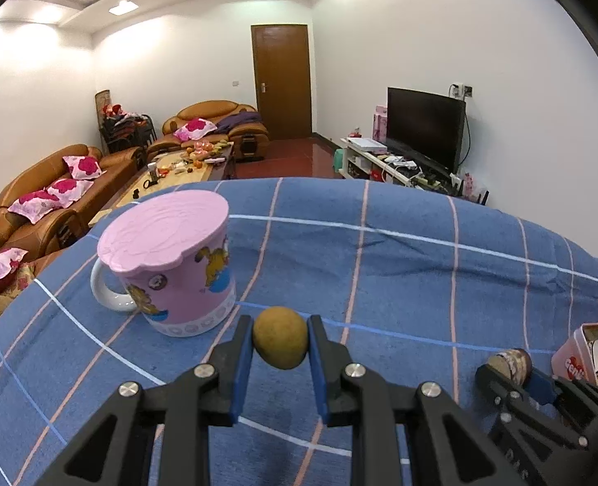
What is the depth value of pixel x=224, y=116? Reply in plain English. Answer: It's roughly 3156 millimetres from the lens.
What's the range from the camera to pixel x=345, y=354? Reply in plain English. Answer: Looks like 88 millimetres.
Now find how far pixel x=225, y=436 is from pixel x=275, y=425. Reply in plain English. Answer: Approximately 30 millimetres.
